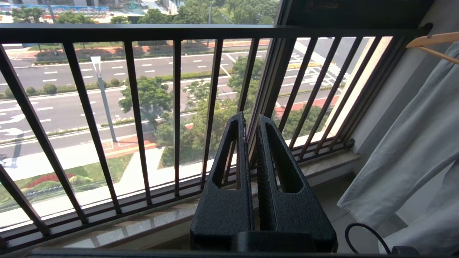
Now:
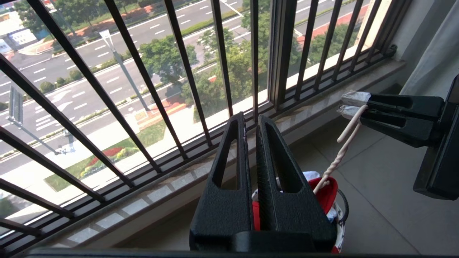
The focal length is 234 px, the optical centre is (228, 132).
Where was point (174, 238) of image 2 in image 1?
out of view
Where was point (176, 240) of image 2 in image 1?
out of view
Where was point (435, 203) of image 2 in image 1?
out of view
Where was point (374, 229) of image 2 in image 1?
out of view
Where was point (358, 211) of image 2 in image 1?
out of view
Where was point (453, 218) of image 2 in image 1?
out of view
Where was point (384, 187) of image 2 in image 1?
out of view
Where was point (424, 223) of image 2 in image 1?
out of view
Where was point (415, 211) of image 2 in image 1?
out of view
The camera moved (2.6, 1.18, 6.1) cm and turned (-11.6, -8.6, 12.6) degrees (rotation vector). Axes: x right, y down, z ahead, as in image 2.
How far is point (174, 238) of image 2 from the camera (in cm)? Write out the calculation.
Same point in image 1: out of view, so can't triangulate
Depth ≈ 122.9 cm
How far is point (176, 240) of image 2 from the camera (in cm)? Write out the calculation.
Same point in image 1: out of view, so can't triangulate
Depth ≈ 122.2 cm
